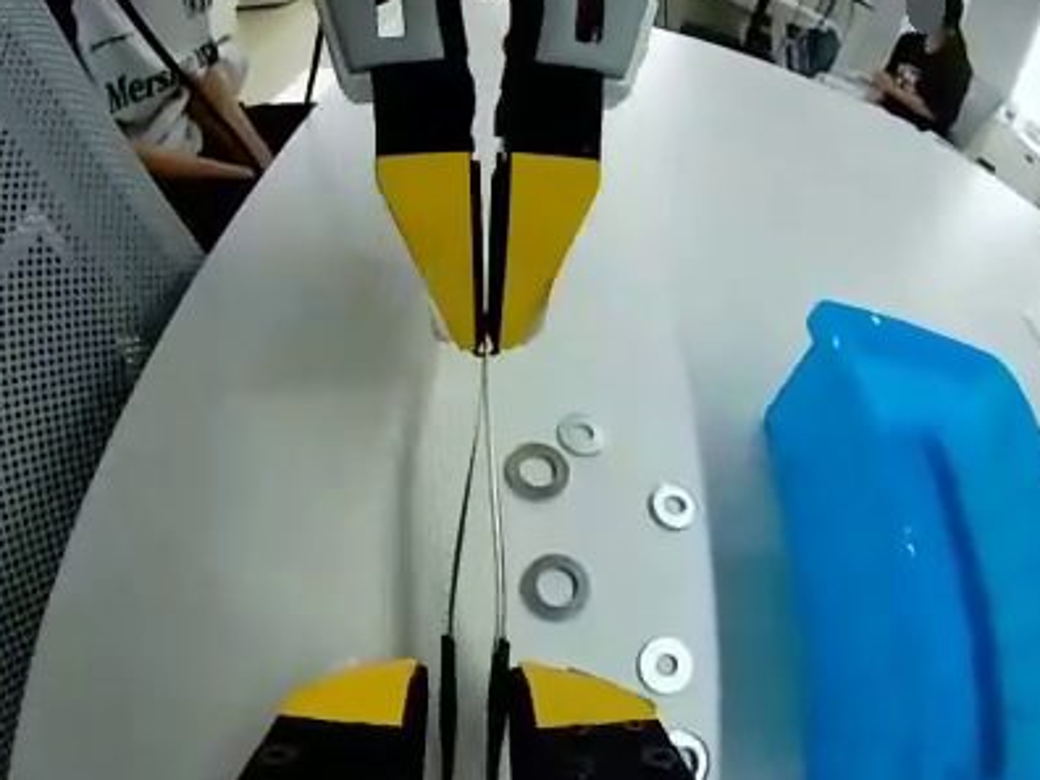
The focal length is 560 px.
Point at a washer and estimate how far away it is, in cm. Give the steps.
Location: (552, 584)
Edge pixels: (531, 610), (580, 562)
Size in pixels = √((580 − 531)² + (610 − 562)²) = 69 px
True size ≈ 1.9 cm
Distance = focal length × true size ÷ size in pixels = 560 × 1.9 ÷ 69 = 15.4 cm
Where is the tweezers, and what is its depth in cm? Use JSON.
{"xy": [495, 521], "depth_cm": 15.6}
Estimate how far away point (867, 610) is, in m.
0.11
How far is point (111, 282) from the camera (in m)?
0.18
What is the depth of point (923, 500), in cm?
16.8
